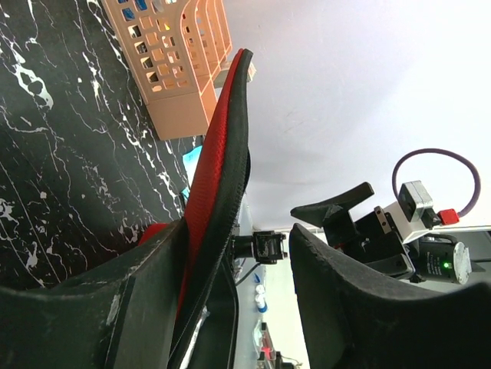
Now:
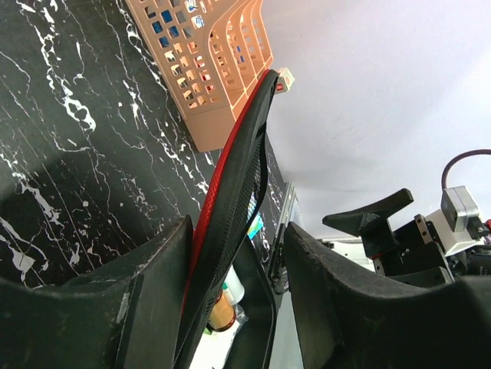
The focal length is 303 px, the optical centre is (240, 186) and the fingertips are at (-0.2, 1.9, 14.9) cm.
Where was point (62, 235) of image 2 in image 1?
[16, 233]
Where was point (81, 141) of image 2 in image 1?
[37, 120]
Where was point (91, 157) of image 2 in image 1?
[49, 140]
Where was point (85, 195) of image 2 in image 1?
[42, 185]
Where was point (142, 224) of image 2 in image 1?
[105, 218]
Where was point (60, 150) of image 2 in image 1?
[11, 129]
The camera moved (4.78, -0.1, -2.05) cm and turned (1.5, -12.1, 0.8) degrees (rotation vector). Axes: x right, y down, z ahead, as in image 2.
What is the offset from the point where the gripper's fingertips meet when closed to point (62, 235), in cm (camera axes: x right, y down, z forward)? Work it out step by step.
In image 1: (16, 233)
Lens distortion: small
With the camera's turn undone = (16, 233) rotated by (-1.5, 12.1, -0.8) degrees = (103, 238)
Shift in x = 103 - 62 = 41 px
Pixels from centre = 103 - 240 = -137 px
Depth = (focal length · move right - pixels from centre · move ahead) / shift = (303 · 4.78 - (-137) · (-2.05)) / 41 = (1448.34 - 280.85) / 41 = 1167.49 / 41 = 28.5 cm
Right of the camera ≈ -17.0 cm
Down from the camera ≈ 4.7 cm
Offset = (right, down, depth) - fingertips = (-17.0, 4.7, 28.5) - (-0.2, 1.9, 14.9) = (-16.8, 2.8, 13.6) cm
Would the fingertips close on that exact spot? no
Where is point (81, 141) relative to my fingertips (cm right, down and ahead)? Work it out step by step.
In image 1: (37, 120)
Lens distortion: small
With the camera's turn undone = (37, 120) rotated by (-1.5, 12.1, -0.8) degrees = (119, 137)
Shift in x = 119 - 81 = 38 px
Pixels from centre = 119 - 240 = -121 px
Depth = (focal length · move right - pixels from centre · move ahead) / shift = (303 · 4.78 - (-121) · (-2.05)) / 38 = (1448.34 - 248.05) / 38 = 1200.29 / 38 = 31.6 cm
Right of the camera ≈ -16.7 cm
Down from the camera ≈ -4.8 cm
Offset = (right, down, depth) - fingertips = (-16.7, -4.8, 31.6) - (-0.2, 1.9, 14.9) = (-16.5, -6.7, 16.7) cm
Would the fingertips close on that exact spot? no
